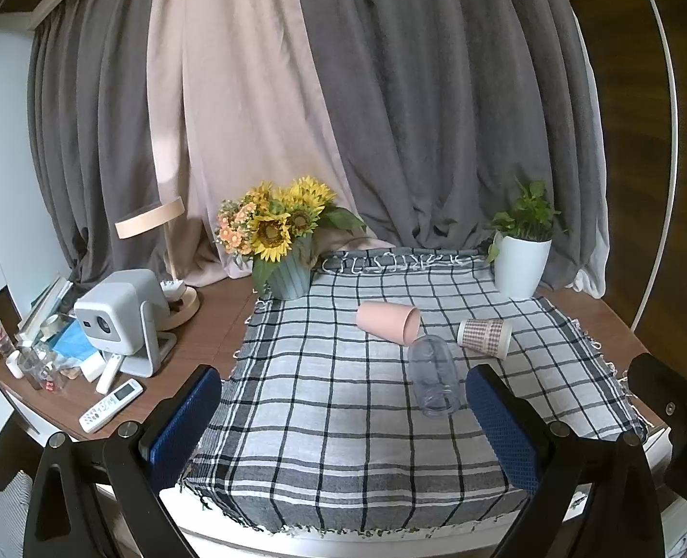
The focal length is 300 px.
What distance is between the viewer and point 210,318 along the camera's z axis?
2.209 ft

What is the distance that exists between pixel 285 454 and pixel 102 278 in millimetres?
981

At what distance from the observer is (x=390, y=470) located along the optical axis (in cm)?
31.9

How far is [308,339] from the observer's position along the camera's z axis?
1.868 feet

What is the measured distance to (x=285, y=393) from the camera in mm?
451

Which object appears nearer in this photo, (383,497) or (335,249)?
(383,497)

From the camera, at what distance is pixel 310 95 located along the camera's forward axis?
2.080ft

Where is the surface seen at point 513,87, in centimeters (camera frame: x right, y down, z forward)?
(39.2, -44.4, 49.7)

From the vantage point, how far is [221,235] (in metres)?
0.548

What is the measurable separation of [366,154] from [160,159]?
1.820 feet

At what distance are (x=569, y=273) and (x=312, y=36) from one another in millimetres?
886

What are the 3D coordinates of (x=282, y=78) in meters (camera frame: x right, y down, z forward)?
(-0.143, -0.469, 0.569)

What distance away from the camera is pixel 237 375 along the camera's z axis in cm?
49.1

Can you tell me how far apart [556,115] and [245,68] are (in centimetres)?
74.1

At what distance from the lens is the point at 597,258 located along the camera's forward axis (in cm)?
56.8

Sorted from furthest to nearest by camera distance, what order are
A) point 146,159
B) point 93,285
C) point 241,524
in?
1. point 93,285
2. point 146,159
3. point 241,524

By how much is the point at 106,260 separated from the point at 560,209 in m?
1.414

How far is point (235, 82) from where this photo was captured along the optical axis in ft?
1.870

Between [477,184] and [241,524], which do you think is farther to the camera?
[477,184]

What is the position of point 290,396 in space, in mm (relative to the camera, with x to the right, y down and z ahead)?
(-85, 189, 446)

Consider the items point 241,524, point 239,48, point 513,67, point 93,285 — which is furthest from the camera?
point 93,285

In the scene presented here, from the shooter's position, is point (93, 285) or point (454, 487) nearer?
point (454, 487)

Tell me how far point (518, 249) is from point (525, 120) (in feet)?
1.017
